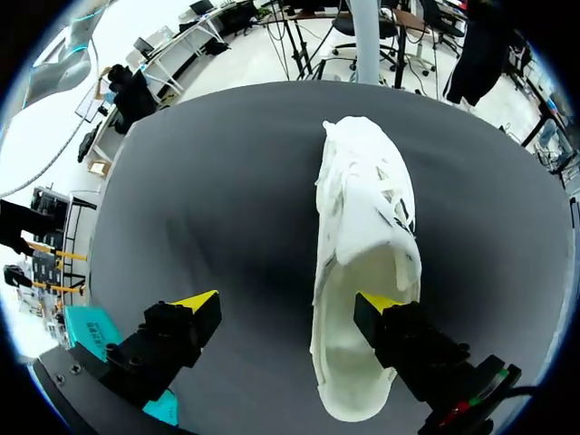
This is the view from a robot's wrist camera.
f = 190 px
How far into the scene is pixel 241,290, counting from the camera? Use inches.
Roughly 9.1 in
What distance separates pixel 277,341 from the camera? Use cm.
Roughly 20.2 cm
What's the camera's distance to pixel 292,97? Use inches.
Roughly 11.4 in
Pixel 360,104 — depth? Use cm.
Roughly 24.9 cm
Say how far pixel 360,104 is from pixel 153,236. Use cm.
Roughly 43.7 cm
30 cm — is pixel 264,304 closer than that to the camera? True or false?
True
